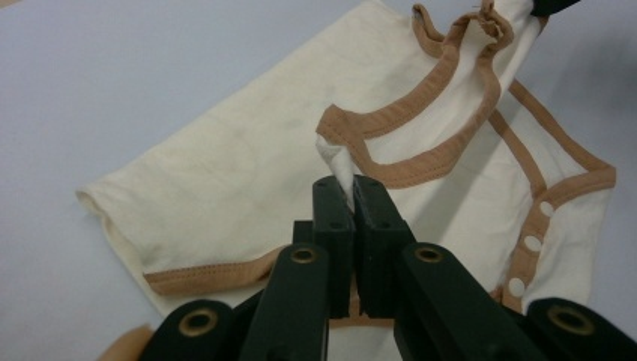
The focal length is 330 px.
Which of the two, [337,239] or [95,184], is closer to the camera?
[337,239]

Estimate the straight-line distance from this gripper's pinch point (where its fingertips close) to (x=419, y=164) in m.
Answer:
0.088

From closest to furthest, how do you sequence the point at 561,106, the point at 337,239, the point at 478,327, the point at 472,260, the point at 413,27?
the point at 478,327
the point at 337,239
the point at 472,260
the point at 561,106
the point at 413,27

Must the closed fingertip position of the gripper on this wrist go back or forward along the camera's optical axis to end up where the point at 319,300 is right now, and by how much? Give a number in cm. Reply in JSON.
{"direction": "back", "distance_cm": 5.5}

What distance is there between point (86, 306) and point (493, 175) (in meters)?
0.232

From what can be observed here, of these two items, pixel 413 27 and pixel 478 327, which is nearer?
pixel 478 327

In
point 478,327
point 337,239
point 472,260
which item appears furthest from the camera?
point 472,260

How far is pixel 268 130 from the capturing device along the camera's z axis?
216mm

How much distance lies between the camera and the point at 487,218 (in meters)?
0.185

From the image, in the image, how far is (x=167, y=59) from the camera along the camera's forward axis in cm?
25.3

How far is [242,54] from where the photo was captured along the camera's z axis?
0.260 metres

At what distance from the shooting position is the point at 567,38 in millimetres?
300

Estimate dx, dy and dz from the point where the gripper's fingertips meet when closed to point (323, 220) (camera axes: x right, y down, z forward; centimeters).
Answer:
(-0.8, 0.2, -3.1)

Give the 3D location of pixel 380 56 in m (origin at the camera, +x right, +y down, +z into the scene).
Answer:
(0.052, -0.103, 0.269)

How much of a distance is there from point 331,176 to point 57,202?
0.160m

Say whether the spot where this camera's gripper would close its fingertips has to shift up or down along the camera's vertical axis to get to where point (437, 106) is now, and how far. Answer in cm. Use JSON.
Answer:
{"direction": "up", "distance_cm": 5.4}

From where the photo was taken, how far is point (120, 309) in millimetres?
150

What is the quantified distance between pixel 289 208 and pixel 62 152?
14.5cm

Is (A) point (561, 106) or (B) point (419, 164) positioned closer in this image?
(B) point (419, 164)

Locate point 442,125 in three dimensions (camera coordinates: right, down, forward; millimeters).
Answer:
(74, -33, 193)

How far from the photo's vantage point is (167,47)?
0.855 feet

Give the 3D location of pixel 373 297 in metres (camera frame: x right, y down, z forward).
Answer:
(0.013, 0.027, 0.077)

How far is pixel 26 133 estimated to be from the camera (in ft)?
0.671

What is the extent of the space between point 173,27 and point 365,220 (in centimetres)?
27.6

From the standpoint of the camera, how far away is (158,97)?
8.98 inches

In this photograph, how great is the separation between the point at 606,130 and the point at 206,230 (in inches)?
11.06
